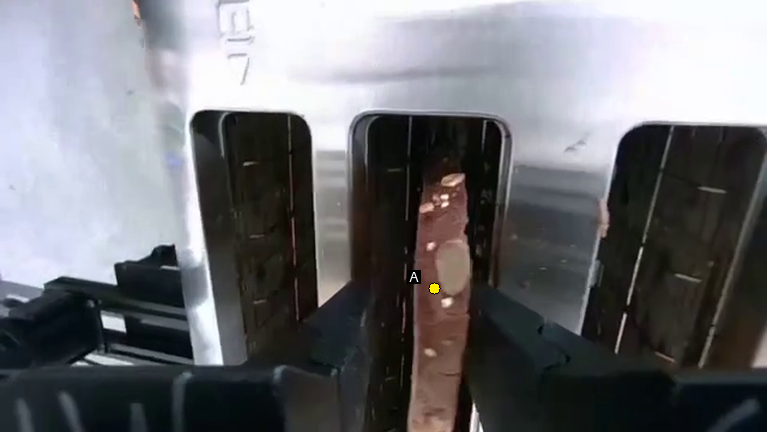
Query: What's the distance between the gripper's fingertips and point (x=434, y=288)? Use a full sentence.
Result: The straight-line distance between the gripper tips and point (x=434, y=288) is 2.9 cm.
